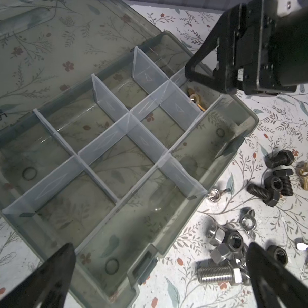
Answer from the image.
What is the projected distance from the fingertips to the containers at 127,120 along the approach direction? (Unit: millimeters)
Approximately 140 millimeters.

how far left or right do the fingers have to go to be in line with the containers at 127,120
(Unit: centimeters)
Left by 3.9 centimeters.

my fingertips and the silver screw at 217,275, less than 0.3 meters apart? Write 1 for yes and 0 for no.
1

